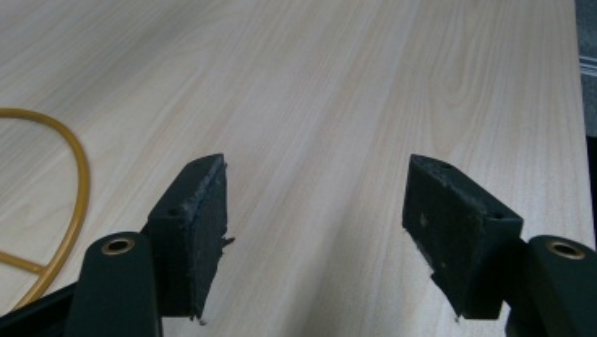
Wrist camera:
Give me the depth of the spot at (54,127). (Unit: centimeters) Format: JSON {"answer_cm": 20.3}
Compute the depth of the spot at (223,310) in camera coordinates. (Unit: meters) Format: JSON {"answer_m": 0.148}
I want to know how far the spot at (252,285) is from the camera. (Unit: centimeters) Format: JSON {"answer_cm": 15.3}
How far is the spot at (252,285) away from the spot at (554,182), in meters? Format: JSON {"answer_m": 0.156}
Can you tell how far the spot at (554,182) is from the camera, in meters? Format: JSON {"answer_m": 0.180}
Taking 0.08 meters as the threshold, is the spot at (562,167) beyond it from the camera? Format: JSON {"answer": true}
